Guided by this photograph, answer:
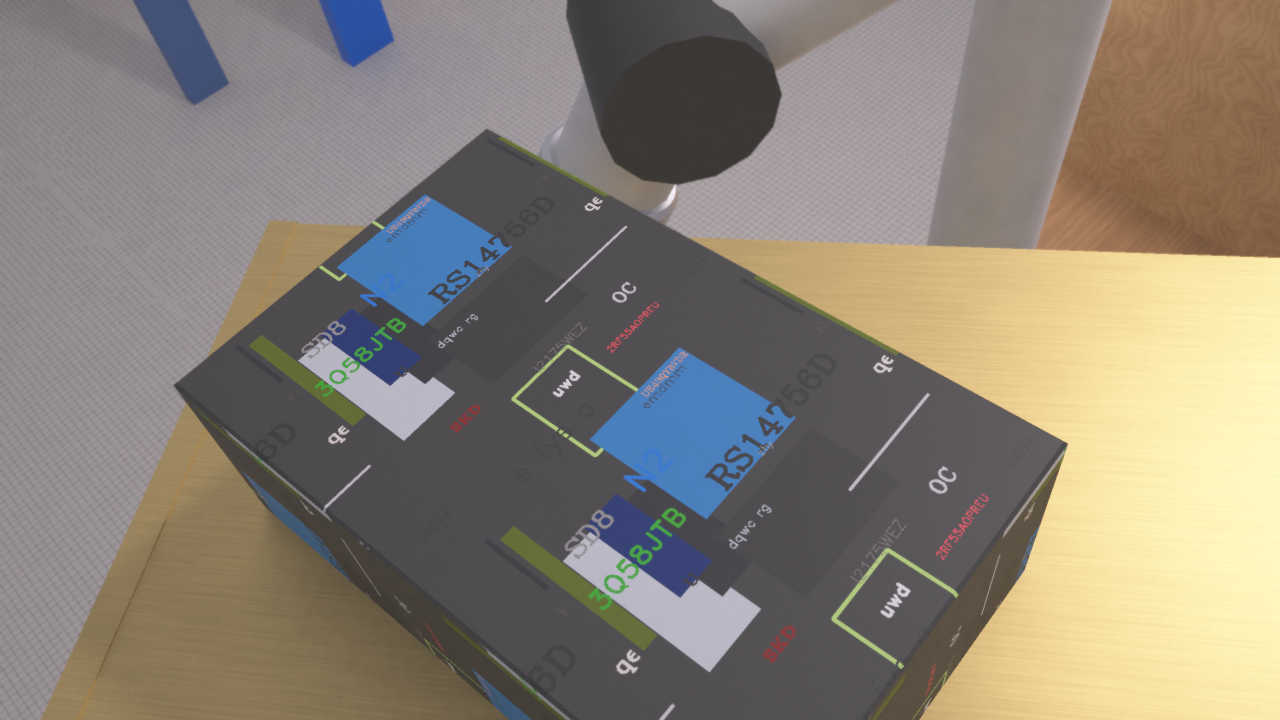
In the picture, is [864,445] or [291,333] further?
[291,333]

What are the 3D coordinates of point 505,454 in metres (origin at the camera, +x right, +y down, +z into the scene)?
(-0.027, 0.019, 0.230)

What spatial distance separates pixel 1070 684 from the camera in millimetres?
246

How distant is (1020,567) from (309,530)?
16.1 centimetres

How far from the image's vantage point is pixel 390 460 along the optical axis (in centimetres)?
23.3

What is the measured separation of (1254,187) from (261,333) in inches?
42.92

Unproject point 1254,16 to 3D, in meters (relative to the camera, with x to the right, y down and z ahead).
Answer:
(0.531, -0.297, 0.990)

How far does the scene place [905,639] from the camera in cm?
19.8

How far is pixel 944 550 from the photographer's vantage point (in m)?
0.207

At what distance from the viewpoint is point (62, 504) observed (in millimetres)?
2062

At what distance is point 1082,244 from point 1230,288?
3.102ft

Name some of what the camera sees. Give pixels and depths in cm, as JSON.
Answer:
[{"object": "box", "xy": [623, 462], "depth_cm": 22.6}]

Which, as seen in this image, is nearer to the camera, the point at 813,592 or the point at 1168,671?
the point at 813,592

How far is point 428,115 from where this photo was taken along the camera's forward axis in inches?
102.01

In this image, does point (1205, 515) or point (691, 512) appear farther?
point (1205, 515)

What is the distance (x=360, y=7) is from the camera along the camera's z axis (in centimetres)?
264.5

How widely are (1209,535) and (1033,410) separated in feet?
0.160

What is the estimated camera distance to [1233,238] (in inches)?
45.47
